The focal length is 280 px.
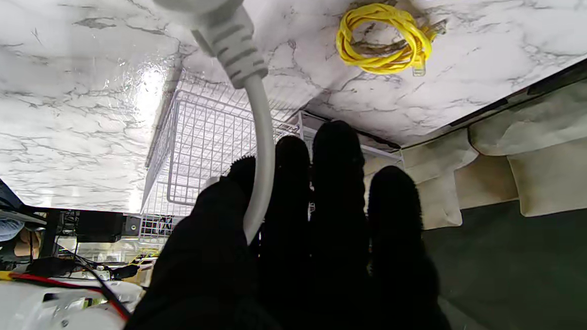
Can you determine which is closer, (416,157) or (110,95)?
(110,95)

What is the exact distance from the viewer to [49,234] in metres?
1.051

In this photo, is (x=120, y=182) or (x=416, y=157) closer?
(x=120, y=182)

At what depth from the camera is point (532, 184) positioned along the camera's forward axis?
0.619 m

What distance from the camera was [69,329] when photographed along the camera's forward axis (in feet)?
0.723

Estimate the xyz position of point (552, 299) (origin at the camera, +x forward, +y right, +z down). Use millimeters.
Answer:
(529, 489, 255)

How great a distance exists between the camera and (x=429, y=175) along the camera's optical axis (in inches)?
32.44

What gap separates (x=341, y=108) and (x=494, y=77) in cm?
20.4

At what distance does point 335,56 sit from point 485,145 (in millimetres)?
588

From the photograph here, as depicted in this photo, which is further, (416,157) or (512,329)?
(416,157)

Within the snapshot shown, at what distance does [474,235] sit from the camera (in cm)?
67.8

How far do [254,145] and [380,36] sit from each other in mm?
283

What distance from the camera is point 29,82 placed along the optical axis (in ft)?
1.040

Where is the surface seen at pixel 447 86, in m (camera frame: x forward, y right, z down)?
(0.401, 0.212, -0.107)

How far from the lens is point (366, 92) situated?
39.8 centimetres

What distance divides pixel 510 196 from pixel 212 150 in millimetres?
661

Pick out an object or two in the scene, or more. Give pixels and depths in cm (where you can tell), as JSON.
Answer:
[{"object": "cord", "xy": [260, 154]}, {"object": "drawer", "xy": [212, 133], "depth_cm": 46.4}, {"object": "coil", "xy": [381, 39], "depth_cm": 31.3}, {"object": "plug", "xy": [223, 32]}]

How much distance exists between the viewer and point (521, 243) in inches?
23.61
